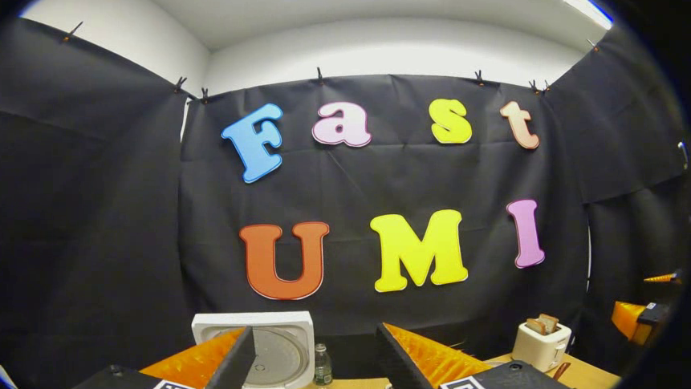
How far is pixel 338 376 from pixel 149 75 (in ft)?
4.754

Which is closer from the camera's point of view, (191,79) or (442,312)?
(442,312)

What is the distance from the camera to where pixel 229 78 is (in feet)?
4.283

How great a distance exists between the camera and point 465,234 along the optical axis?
801 mm

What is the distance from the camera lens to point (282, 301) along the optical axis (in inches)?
29.10

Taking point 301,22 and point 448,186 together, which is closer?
point 448,186

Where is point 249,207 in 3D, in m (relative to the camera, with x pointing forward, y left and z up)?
(0.851, 0.336, -0.048)

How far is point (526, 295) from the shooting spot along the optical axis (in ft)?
2.295

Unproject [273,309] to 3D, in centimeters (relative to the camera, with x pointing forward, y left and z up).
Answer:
(72.9, 23.0, -42.5)

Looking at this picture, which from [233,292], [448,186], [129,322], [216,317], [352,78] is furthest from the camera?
[352,78]

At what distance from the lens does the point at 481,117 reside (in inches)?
35.68

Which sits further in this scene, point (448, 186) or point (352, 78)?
point (352, 78)

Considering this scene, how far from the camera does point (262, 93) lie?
994 mm

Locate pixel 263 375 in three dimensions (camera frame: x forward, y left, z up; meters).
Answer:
(0.371, 0.155, -0.411)

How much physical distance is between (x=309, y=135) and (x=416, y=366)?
91.5 cm

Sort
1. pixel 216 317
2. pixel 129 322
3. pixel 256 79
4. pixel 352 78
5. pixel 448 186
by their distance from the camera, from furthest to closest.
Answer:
pixel 256 79 → pixel 352 78 → pixel 448 186 → pixel 129 322 → pixel 216 317

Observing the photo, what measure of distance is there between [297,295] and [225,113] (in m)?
0.878

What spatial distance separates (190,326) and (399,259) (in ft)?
2.584

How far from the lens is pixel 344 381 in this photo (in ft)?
1.936

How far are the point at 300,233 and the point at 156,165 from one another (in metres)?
0.600

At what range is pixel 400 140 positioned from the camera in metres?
0.904

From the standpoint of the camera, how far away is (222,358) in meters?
0.089

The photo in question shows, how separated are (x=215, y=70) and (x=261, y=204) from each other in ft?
4.096
